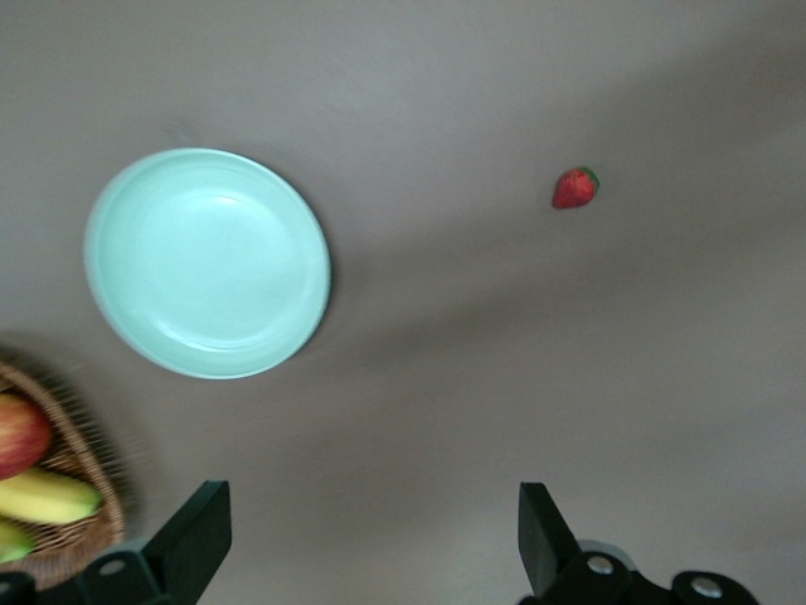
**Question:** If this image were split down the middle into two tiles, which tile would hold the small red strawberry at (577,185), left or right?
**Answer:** right

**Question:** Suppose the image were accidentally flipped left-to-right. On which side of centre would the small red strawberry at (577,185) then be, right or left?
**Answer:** left

